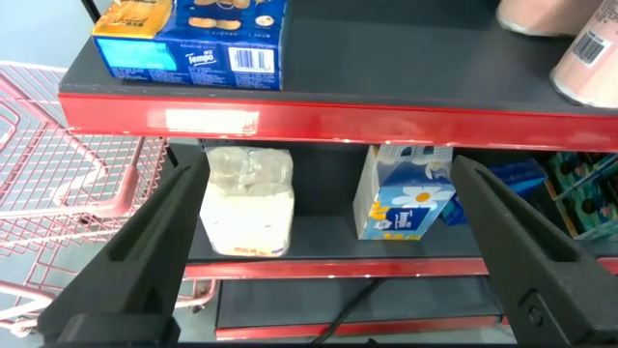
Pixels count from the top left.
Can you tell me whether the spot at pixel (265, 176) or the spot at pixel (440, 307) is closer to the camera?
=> the spot at pixel (265, 176)
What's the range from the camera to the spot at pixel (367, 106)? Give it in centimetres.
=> roughly 31.9 centimetres
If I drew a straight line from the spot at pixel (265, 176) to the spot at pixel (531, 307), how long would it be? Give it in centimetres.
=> roughly 51.3 centimetres
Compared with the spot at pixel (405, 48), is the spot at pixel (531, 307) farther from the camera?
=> no
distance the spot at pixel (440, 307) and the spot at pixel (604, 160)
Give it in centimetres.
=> roughly 64.6 centimetres
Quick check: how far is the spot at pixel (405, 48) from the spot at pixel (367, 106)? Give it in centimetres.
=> roughly 11.2 centimetres
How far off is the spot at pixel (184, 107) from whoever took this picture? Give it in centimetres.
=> roughly 30.9 centimetres
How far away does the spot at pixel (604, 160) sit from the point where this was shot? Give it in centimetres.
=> roughly 69.5 centimetres
